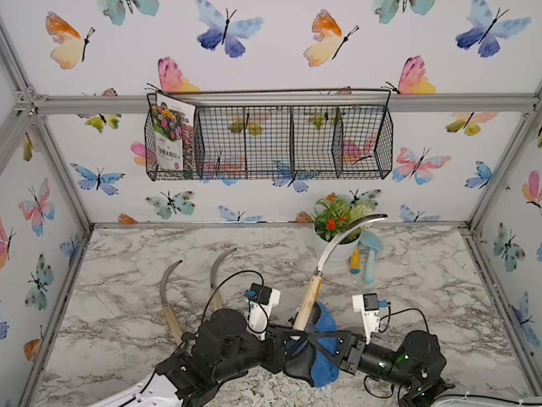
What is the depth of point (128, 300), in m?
1.062
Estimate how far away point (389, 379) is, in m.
0.715
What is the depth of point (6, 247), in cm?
91.6
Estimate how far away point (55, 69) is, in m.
0.903
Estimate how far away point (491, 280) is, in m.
1.160
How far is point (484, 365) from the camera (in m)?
0.948
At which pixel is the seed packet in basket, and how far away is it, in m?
(172, 119), 0.892 m
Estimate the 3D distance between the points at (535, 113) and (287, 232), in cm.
67.4
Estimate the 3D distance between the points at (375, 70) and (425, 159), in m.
0.305
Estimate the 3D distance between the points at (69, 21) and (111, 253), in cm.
57.2
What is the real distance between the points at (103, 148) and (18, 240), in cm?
30.7
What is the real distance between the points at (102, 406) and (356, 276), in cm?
77.2
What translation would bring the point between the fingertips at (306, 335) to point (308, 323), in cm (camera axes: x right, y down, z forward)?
0.2, -2.5, -0.9
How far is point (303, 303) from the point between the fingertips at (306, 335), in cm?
6.0
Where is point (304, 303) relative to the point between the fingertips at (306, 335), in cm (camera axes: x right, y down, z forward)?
-0.4, -6.1, 0.0
